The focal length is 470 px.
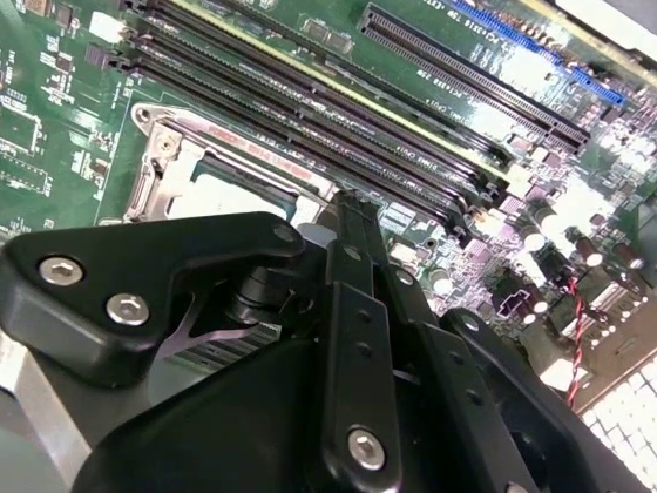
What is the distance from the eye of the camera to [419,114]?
170mm

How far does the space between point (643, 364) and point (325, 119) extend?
0.501ft

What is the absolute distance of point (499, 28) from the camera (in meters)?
0.15

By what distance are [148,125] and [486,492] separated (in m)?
0.16

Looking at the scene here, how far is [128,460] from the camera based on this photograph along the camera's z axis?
0.178 ft

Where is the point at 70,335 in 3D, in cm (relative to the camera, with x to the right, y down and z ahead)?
(-3.7, 1.3, 6.6)

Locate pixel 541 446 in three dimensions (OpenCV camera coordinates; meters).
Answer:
(0.044, 0.041, 0.096)

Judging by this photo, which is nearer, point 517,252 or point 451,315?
point 451,315

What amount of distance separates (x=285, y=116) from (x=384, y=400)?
124mm

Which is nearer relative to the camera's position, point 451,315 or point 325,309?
point 325,309

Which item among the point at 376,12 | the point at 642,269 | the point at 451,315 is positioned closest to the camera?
the point at 451,315

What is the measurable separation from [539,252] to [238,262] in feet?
0.48

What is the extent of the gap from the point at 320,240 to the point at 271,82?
0.07 m

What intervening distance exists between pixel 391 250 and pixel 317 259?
3.15 inches

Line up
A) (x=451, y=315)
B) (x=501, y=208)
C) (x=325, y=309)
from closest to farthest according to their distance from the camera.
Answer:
(x=325, y=309)
(x=451, y=315)
(x=501, y=208)

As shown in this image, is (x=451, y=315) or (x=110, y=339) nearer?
(x=110, y=339)

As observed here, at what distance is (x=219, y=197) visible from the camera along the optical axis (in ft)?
0.60

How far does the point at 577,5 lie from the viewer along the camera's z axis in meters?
0.09

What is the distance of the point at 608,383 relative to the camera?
0.19 m

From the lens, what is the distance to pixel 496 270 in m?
0.20

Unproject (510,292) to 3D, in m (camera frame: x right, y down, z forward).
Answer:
(0.076, 0.019, 0.196)

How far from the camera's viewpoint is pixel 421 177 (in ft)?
0.59

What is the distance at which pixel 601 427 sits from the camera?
0.605 feet
